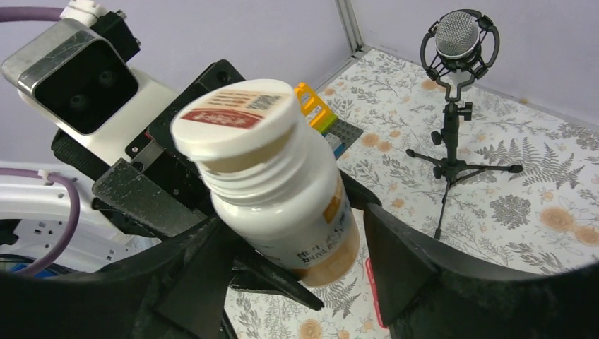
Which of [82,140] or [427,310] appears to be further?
[82,140]

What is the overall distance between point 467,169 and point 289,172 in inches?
19.85

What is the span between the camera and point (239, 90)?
0.099 m

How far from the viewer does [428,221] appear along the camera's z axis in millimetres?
538

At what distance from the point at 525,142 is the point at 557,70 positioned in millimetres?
128

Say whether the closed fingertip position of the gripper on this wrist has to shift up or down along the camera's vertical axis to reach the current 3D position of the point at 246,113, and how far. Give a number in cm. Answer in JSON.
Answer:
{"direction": "up", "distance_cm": 3.5}

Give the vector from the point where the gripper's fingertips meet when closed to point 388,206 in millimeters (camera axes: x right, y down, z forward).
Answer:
(166, 46, 433)

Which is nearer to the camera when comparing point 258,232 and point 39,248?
point 258,232

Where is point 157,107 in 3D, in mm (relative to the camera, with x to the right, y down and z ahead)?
(-85, -38, 177)

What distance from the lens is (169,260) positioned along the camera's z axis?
79 millimetres

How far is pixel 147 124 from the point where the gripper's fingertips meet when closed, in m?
0.103

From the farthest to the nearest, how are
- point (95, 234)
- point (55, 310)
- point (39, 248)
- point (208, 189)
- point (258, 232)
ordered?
point (95, 234) > point (39, 248) > point (208, 189) > point (258, 232) > point (55, 310)

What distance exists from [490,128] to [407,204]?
0.228 m

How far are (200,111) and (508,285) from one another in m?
0.086

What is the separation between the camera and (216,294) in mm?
111

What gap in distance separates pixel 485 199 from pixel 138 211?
1.783ft

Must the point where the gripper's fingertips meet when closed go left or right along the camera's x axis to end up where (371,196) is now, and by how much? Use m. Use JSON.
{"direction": "right", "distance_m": 0.035}

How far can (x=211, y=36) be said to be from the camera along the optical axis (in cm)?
70.7

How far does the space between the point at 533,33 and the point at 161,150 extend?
2.020 feet

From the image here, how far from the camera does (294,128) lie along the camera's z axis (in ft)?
0.294

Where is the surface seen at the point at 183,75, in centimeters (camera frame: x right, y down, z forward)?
(-28.1, -22.9, 71.8)

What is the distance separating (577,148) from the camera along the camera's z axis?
1.678ft

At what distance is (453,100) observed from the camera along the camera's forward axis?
0.409 meters

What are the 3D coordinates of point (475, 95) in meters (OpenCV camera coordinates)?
(0.372, -0.166, 0.651)

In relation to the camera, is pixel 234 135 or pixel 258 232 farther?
pixel 258 232

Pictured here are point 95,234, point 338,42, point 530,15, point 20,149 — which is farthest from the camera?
point 338,42

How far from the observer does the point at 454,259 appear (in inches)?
3.17
